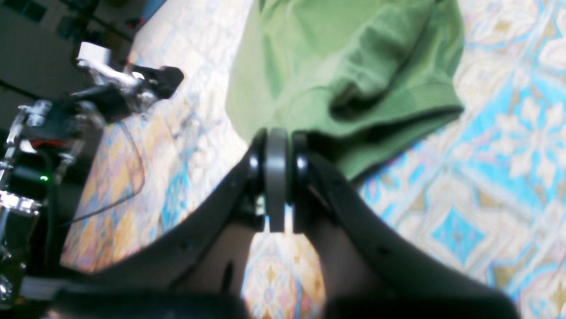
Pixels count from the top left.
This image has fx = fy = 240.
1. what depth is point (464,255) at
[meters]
0.182 meters
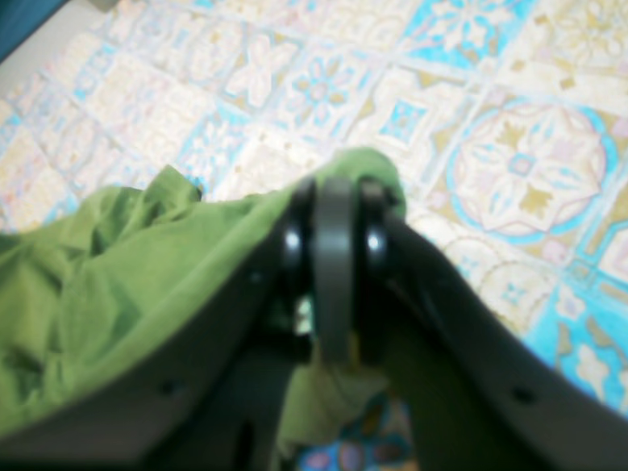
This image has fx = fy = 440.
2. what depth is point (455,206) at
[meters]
0.247 meters
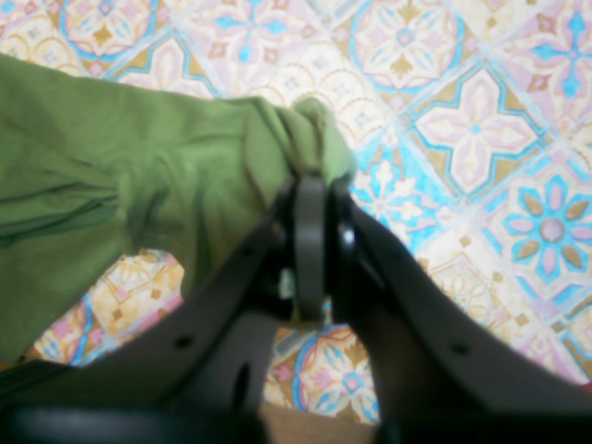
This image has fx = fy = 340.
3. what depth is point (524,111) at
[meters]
0.238 meters
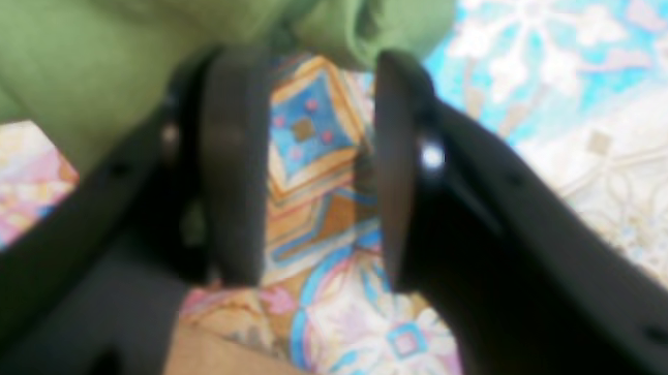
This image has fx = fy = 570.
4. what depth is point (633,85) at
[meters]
0.192 meters
